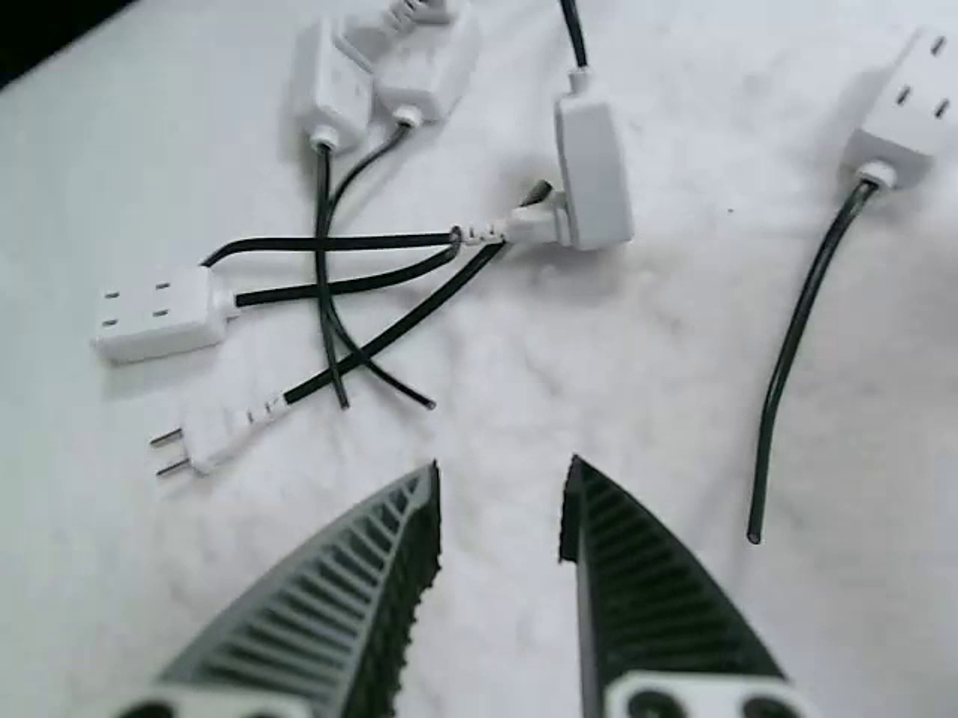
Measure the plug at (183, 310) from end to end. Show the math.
Actual size ≈ 5.2 cm
Edges: (96, 330), (232, 300)
Size in the image = √((232 − 96)² + (330 − 300)²) = 139 px
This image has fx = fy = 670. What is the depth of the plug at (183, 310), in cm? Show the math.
Depth = focal length × actual size / size in the image = 670 × 5.2 / 139 = 25.1 cm
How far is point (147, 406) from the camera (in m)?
0.271
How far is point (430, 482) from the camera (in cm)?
12.3
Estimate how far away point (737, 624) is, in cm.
8.6
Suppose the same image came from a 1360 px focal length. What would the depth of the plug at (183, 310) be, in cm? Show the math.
Depth = focal length × actual size / size in the image = 1360 × 5.2 / 139 = 50.9 cm
